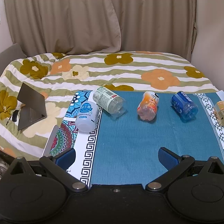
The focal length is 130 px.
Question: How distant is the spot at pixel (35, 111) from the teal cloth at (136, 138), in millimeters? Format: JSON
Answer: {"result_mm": 666}

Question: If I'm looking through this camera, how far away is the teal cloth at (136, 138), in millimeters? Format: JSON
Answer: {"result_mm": 349}

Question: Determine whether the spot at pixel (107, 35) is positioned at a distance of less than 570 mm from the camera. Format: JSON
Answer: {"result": false}

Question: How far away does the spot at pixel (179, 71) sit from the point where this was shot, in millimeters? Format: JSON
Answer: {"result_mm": 952}

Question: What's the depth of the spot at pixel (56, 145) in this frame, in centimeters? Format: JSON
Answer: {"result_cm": 33.6}

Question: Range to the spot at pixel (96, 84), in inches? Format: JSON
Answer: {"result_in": 35.0}

